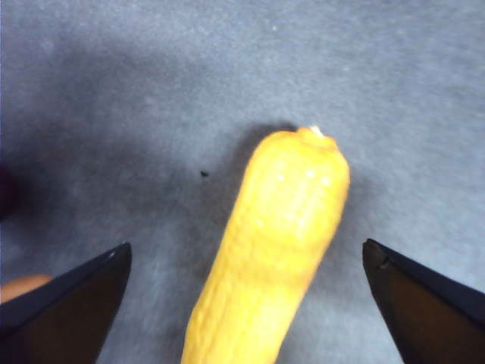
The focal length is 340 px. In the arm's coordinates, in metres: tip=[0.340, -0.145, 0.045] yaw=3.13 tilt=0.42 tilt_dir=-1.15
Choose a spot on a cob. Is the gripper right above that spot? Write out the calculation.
Cob: pixel (273, 243)
Spot straight below the gripper: (247, 252)
Offset right in the image ≈ 0.011 m
Offset up in the image ≈ 0.005 m
Image right, in the arm's axes = (cos(yaw), sin(yaw)) = (cos(3.13), sin(3.13)) = (-1.000, 0.012)
Image up, in the arm's axes = (-sin(yaw), cos(yaw)) = (-0.012, -1.000)
Move = offset right × image right + offset up × image up = 0.011 × (-1.000, 0.012) + 0.005 × (-0.012, -1.000) = (-0.011, -0.005) m
New position = tip + move = (0.340, -0.145) + (-0.011, -0.005) = (0.329, -0.150) m
Distance to move = √((-0.011)² + (-0.005)²) = 0.012 m
Lined up (within 0.02 m)? 0.012 < 0.02, so yes
